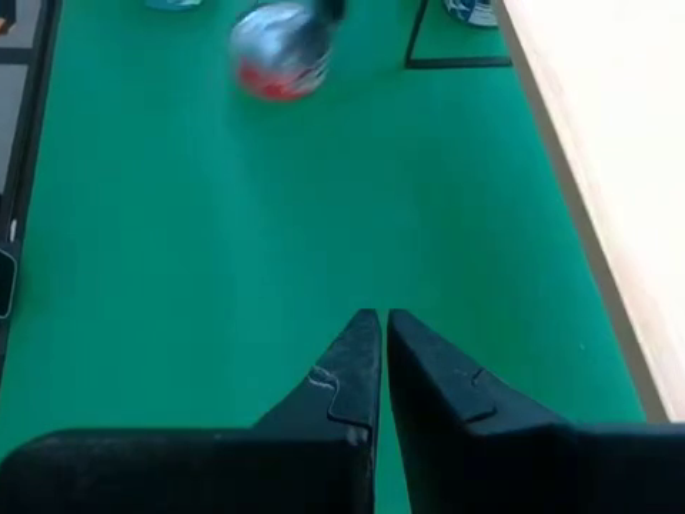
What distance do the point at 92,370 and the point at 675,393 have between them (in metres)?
0.317

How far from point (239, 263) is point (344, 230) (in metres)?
0.082

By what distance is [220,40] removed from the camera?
1.387 ft

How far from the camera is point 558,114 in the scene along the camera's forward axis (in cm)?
22.7

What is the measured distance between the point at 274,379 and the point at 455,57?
0.337 meters

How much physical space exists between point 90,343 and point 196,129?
0.604 feet

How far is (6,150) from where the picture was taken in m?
0.358

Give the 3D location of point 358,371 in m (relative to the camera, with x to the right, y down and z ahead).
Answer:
(0.003, 0.018, 0.073)

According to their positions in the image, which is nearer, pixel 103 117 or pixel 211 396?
pixel 211 396

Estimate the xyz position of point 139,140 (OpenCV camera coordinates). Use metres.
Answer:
(-0.162, -0.093, 0.372)

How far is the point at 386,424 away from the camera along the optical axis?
11.92 inches

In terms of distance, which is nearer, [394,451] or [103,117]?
[394,451]

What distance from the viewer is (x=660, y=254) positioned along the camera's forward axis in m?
0.203

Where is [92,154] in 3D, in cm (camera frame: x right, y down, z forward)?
(-19.6, -8.0, 36.3)

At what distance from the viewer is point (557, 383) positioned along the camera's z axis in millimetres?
324

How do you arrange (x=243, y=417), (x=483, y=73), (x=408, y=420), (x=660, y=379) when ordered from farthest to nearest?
1. (x=483, y=73)
2. (x=243, y=417)
3. (x=660, y=379)
4. (x=408, y=420)

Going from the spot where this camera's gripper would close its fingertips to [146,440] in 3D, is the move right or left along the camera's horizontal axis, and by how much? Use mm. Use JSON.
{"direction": "left", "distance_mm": 26}

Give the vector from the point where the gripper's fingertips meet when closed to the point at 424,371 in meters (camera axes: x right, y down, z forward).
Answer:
(0.002, 0.000, -0.034)

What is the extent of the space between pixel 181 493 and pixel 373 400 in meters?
0.035

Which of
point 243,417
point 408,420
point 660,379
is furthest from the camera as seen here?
point 243,417

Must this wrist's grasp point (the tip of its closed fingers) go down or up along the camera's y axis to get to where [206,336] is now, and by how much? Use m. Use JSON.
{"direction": "down", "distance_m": 0.035}

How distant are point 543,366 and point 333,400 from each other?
1.000 feet

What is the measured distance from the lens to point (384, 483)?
28.9 cm

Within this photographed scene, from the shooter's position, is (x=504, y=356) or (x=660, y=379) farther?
(x=504, y=356)

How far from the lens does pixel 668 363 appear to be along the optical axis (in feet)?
0.607

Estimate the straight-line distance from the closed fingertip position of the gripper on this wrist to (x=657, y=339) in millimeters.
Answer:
143

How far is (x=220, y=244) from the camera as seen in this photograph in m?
0.343
